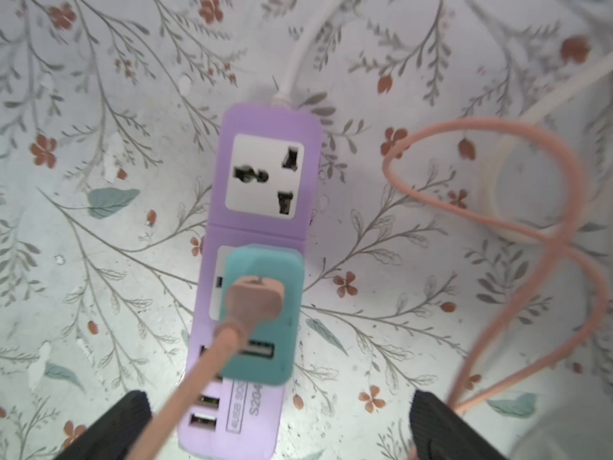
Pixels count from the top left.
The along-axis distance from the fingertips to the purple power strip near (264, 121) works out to 7 centimetres.
